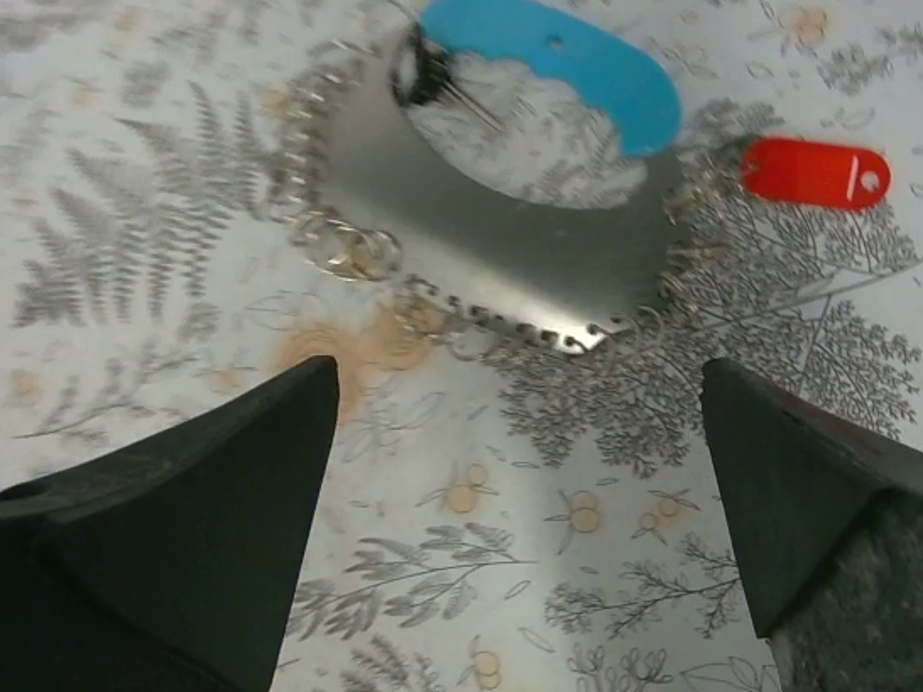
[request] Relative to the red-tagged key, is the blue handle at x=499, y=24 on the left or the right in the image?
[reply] Left.
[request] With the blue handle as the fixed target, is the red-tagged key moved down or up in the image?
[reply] Up.
